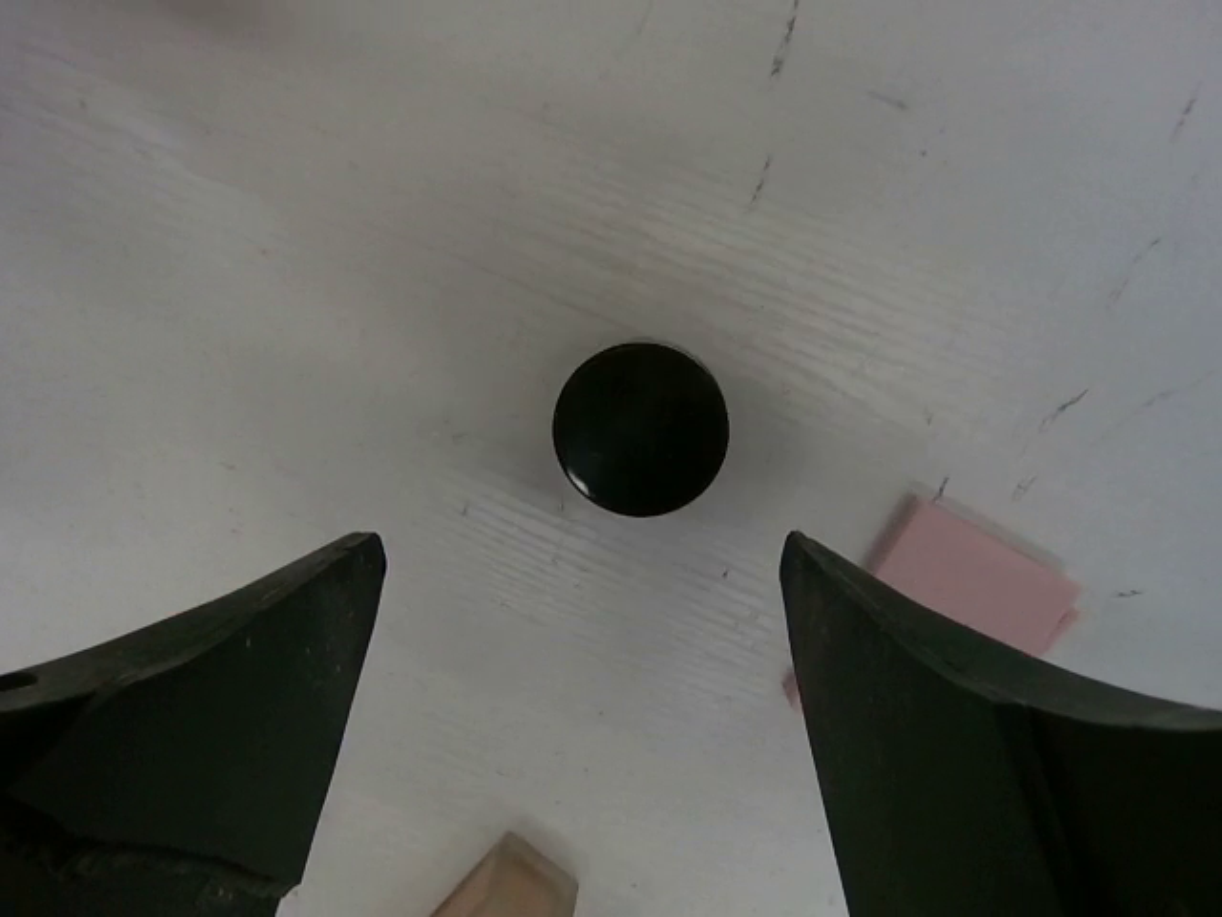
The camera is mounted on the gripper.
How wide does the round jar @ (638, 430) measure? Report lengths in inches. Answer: approx. 1.8 in
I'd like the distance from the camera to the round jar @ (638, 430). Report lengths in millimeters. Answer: approx. 189 mm
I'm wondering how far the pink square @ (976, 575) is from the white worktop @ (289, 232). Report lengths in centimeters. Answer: approx. 22.5 cm
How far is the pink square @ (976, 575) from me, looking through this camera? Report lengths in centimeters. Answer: approx. 21.5 cm
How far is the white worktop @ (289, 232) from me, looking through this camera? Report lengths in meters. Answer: approx. 0.219 m
